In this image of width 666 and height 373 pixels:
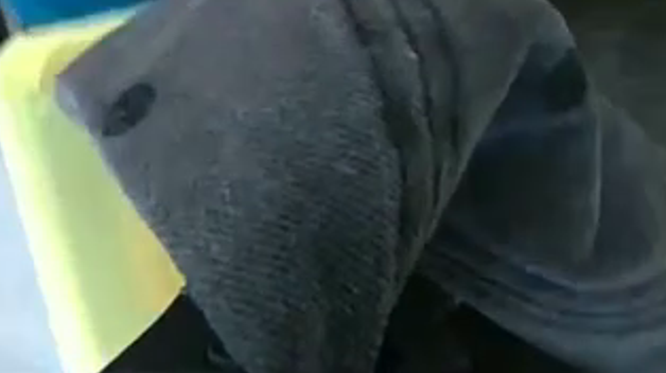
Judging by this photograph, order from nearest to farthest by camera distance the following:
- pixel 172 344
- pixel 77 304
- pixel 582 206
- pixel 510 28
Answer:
pixel 172 344
pixel 510 28
pixel 582 206
pixel 77 304

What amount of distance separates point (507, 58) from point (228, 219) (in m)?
0.047

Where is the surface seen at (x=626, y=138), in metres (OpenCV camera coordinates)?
(0.055, -0.010, 0.139)

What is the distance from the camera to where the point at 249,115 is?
0.079 m

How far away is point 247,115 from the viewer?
79mm

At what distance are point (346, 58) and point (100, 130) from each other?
31mm

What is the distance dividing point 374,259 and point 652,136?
10.9cm

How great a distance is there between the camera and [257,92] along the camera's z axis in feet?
0.264

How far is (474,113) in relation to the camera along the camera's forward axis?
0.090 metres

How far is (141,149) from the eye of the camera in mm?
78

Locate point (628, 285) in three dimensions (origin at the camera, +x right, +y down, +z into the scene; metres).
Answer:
(0.052, 0.017, 0.131)

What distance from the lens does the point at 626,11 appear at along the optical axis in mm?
188

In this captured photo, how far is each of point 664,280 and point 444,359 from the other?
8.9cm

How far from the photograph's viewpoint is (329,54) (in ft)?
0.271

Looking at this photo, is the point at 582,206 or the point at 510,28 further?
the point at 582,206

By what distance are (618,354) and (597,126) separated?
42 mm

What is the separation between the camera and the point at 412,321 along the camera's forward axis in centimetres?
7.4

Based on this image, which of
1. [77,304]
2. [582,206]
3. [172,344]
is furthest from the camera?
[77,304]

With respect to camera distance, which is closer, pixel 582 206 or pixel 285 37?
pixel 285 37

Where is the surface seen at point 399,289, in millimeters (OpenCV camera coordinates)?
(7, 11, 78)

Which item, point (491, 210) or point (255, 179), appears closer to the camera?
point (255, 179)

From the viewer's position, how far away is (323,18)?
86 millimetres
